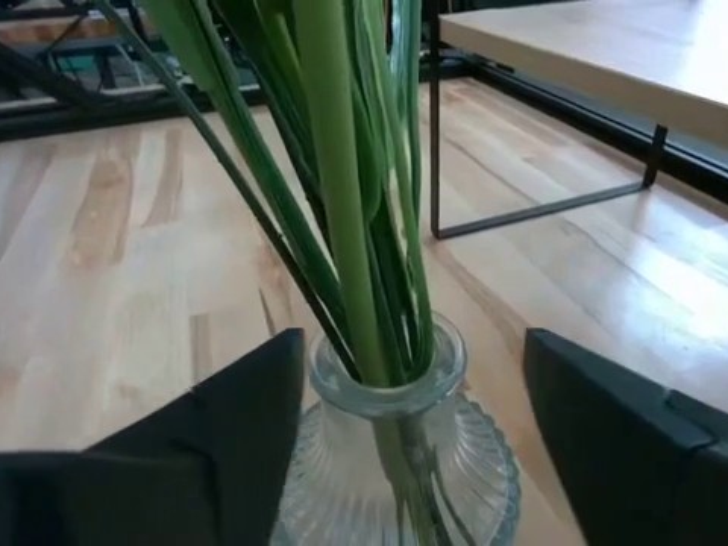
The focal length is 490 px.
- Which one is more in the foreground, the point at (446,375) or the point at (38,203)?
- The point at (446,375).
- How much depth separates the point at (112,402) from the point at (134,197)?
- About 189 mm.
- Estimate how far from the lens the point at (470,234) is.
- About 362 mm.
